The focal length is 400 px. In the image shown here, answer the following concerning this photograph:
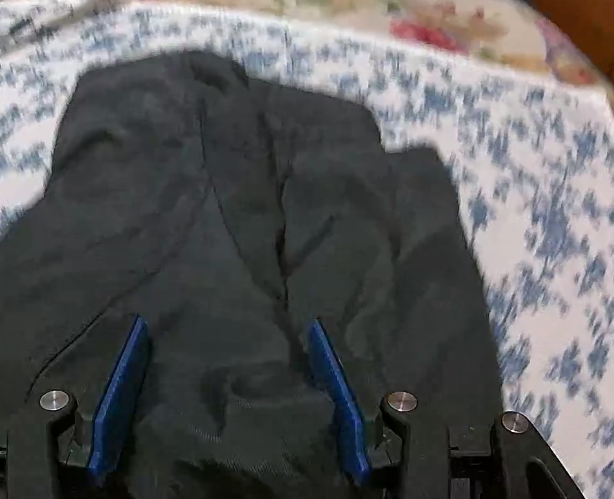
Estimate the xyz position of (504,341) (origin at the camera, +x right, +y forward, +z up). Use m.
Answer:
(0.148, 0.265, -0.068)

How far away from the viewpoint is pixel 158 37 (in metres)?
0.475

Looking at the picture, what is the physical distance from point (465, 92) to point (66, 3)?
689 millimetres

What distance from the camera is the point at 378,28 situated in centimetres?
59.4

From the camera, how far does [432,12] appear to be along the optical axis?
698 millimetres

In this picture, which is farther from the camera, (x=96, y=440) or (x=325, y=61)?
(x=325, y=61)

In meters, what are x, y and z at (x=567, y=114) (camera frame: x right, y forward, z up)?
(0.394, 0.473, 0.186)

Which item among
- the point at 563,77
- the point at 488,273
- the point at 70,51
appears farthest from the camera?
the point at 563,77

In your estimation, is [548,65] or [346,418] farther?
[548,65]

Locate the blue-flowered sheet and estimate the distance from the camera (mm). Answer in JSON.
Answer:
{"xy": [554, 236], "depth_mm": 339}

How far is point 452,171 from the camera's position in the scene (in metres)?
0.382

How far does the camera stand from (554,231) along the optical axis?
0.343m

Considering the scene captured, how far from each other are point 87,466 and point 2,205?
30.4 cm

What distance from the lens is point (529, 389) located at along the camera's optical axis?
23.8cm

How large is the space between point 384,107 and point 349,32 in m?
0.212

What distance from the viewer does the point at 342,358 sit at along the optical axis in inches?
3.94

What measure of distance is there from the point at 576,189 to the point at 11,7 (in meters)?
1.012

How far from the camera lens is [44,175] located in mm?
291
